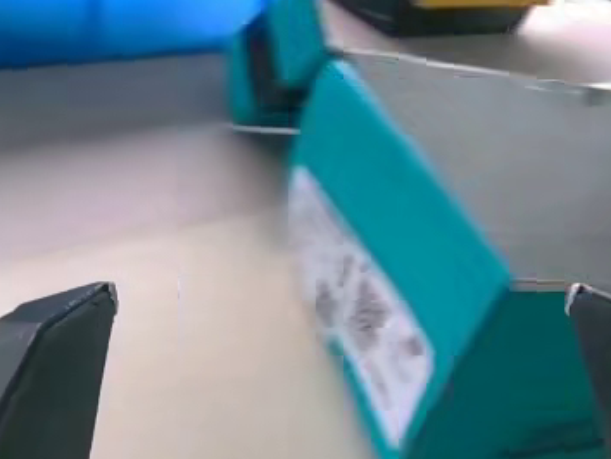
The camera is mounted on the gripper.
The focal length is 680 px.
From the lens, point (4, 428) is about 6 centimetres away.
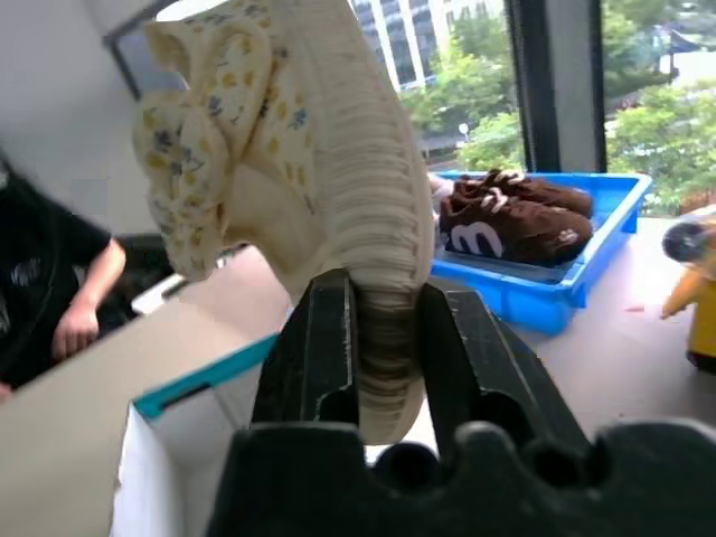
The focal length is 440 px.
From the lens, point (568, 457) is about 6 centimetres away.
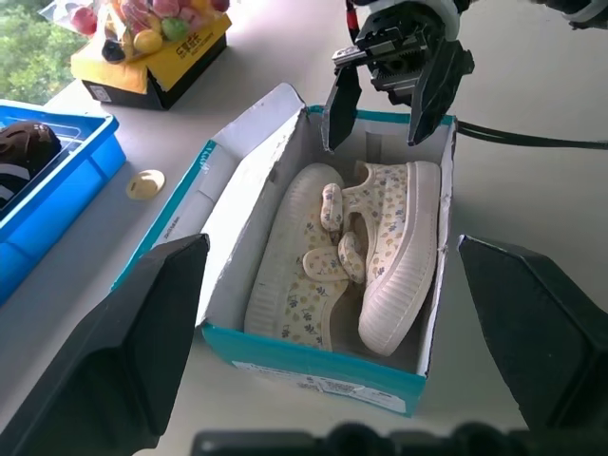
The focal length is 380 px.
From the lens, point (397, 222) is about 25 centimetres away.
